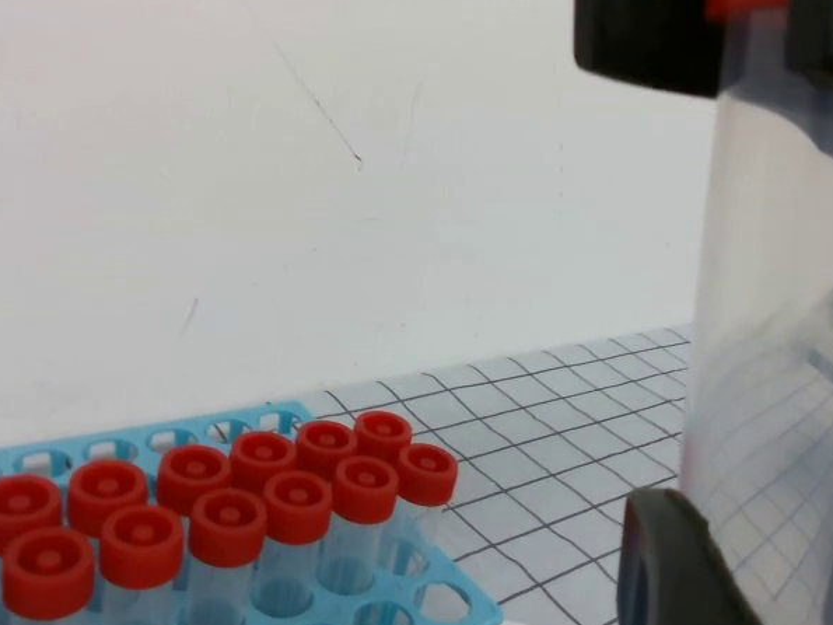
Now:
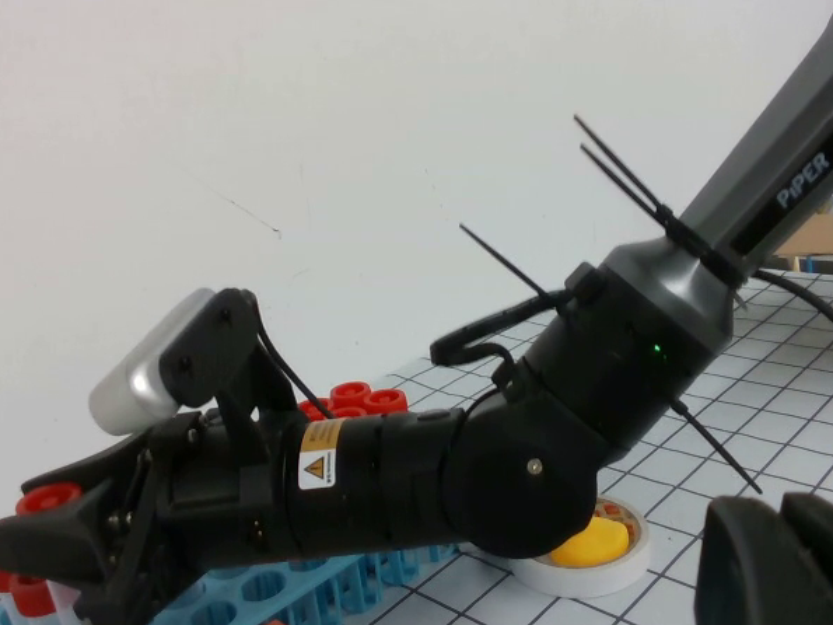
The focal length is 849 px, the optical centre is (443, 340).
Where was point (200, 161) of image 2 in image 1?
[297, 47]
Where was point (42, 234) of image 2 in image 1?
[56, 69]
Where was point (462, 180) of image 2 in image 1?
[596, 180]
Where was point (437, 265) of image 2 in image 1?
[528, 269]
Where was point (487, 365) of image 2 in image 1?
[545, 408]
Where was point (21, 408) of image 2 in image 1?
out of view
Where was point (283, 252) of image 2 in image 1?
[358, 196]
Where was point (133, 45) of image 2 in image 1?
out of view
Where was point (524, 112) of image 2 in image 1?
[695, 125]
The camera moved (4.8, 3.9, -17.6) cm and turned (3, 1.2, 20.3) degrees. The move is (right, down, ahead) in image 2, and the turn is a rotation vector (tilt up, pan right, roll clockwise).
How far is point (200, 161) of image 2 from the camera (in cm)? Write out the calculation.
Match in image 1: (297, 47)
Lens distortion: small
Without the rotation = (297, 47) rotated by (-3, -1.2, -20.3) degrees = (197, 164)
Disparity in x = 197 − 200 = -3 px, too small to triangulate
Depth by eye ≈ 70.6 cm
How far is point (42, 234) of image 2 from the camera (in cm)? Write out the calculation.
Match in image 1: (56, 69)
Lens distortion: small
Without the rotation = (56, 69) rotated by (-3, -1.2, -20.3) degrees = (-24, 267)
Disparity in x = -24 − 42 = -66 px
Pixels from centre = -24 − 443 = -467 px
Depth = (focal length × move right − pixels from centre × move ahead) ÷ disparity = (849 × 4.8 − (-467) × (-17.6)) ÷ (-66) = (4075.2 − 8219.2) ÷ (-66) = -4144 ÷ (-66) = 62.8 cm
